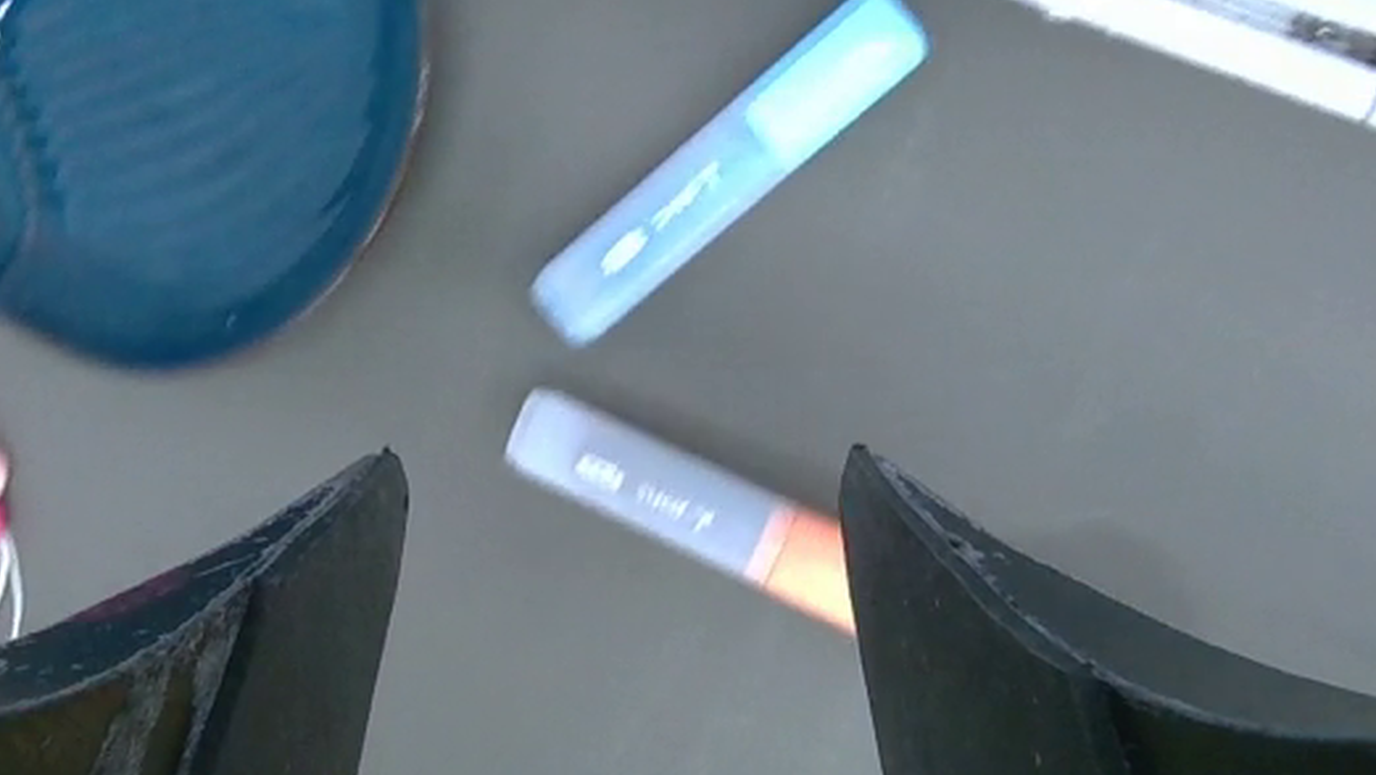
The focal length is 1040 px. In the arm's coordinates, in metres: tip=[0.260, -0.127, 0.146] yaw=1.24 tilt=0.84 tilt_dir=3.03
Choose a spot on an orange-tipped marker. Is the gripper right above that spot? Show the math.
Orange-tipped marker: pixel (676, 499)
Where the gripper would land: (745, 382)
Error right in the picture ≈ -0.016 m
Error up in the picture ≈ -0.030 m
Picture right, in the arm's axes = (cos(yaw), sin(yaw)) = (cos(1.24), sin(1.24)) = (0.325, 0.946)
Picture up, in the arm's axes = (-sin(yaw), cos(yaw)) = (-0.946, 0.325)
Move = error right · picture right + error up · picture up = -0.016 · (0.325, 0.946) + (-0.030) · (-0.946, 0.325) = (0.023, -0.025) m
Target = tip + move = (0.260, -0.127) + (0.023, -0.025) = (0.283, -0.152) m
Distance to move = √(0.023² + (-0.025)²) = 0.034 m
Lined up (within 0.02 m)? 0.034 ≥ 0.02, so no
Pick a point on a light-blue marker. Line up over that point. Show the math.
Light-blue marker: pixel (728, 164)
Where the gripper would land: (745, 382)
Error right in the picture ≈ -0.003 m
Error up in the picture ≈ 0.056 m
Picture right, in the arm's axes = (cos(yaw), sin(yaw)) = (cos(1.24), sin(1.24)) = (0.325, 0.946)
Picture up, in the arm's axes = (-sin(yaw), cos(yaw)) = (-0.946, 0.325)
Move = error right · picture right + error up · picture up = -0.003 · (0.325, 0.946) + 0.056 · (-0.946, 0.325) = (-0.054, 0.015) m
Target = tip + move = (0.260, -0.127) + (-0.054, 0.015) = (0.206, -0.112) m
Distance to move = √((-0.054)² + 0.015²) = 0.056 m
Lined up to begin with (within 0.02 m)? 0.056 ≥ 0.02, so no
